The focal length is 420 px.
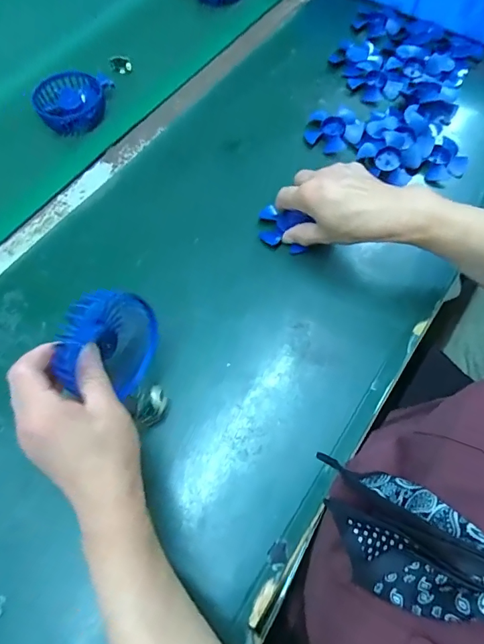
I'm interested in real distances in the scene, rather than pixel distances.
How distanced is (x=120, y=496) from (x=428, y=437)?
0.676ft

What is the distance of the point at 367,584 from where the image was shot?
0.236m

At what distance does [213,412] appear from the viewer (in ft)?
1.275

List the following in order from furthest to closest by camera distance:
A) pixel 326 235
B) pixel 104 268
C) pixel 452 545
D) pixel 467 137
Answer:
pixel 467 137 → pixel 104 268 → pixel 326 235 → pixel 452 545

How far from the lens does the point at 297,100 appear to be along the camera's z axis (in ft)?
1.876

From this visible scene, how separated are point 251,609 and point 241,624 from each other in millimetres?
13

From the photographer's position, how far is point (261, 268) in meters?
0.461

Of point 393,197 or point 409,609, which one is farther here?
point 393,197

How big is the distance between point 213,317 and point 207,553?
218mm

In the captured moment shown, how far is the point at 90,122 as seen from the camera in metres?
0.536

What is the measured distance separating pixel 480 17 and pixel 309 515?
0.688m

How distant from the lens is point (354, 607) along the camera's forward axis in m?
0.234

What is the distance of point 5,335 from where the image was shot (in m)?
0.422

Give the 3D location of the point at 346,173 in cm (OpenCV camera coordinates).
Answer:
(10.0, -14.3, 40.1)

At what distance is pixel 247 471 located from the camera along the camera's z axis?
366 mm

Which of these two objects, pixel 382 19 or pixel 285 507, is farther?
pixel 382 19

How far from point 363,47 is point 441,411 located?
1.845 ft

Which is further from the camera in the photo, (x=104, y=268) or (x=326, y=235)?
(x=104, y=268)

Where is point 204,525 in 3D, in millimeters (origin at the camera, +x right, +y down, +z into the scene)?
(-31, 169, 346)

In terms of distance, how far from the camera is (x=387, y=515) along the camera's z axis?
239mm

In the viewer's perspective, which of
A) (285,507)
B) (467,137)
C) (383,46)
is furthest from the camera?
(383,46)

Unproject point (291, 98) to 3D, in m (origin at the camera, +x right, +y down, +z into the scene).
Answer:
(0.068, -0.308, 0.573)

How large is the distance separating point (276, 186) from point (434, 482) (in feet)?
1.211
